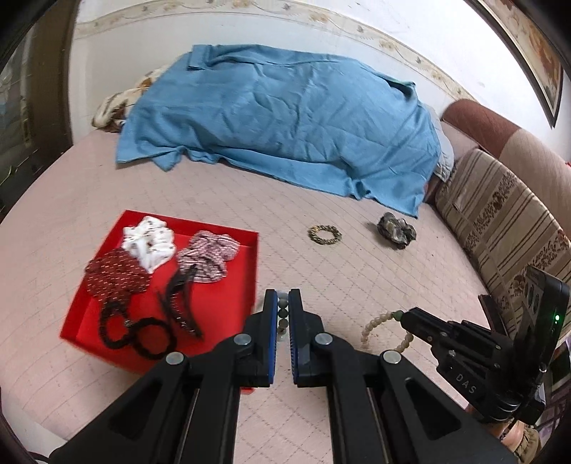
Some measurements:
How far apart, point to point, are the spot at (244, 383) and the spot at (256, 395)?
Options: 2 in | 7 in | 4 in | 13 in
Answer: 7 in
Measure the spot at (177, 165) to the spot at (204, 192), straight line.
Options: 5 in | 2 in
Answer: 5 in
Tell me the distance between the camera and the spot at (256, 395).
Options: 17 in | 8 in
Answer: 8 in
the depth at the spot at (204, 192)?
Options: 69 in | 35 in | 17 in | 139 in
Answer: 17 in
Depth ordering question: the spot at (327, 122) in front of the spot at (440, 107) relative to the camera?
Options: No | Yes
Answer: Yes
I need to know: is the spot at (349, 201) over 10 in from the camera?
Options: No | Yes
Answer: Yes
